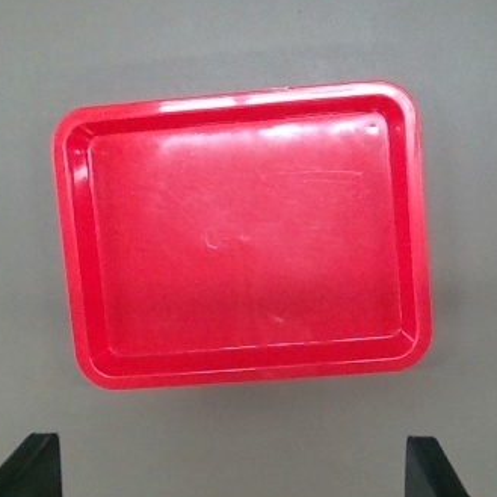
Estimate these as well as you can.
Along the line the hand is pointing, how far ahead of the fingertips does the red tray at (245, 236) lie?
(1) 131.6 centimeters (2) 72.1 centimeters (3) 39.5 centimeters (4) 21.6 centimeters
(3) 39.5 centimeters
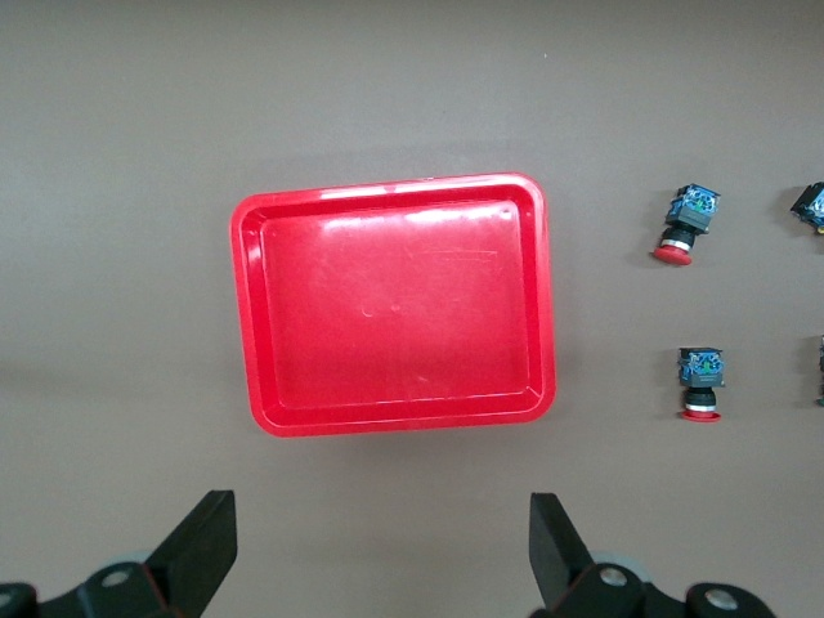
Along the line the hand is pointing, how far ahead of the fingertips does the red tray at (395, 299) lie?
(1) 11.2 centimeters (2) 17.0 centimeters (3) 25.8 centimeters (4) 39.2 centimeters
(4) 39.2 centimeters
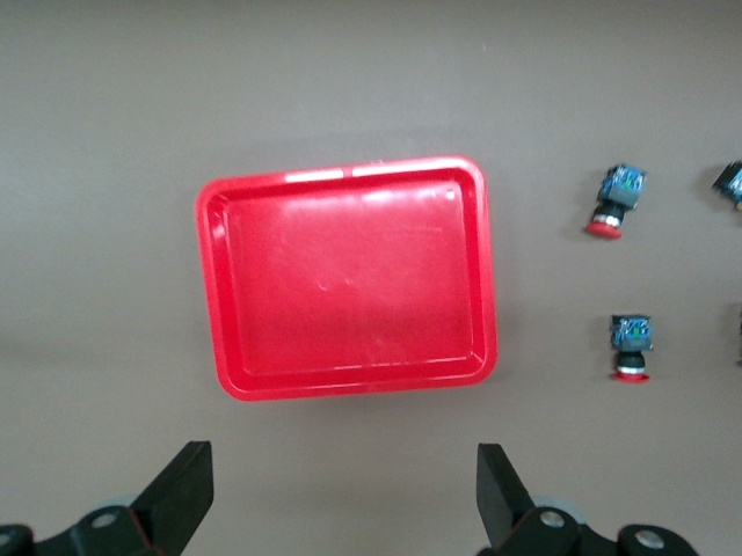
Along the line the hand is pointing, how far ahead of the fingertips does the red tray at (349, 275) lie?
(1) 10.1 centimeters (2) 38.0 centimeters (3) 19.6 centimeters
(2) 38.0 centimeters
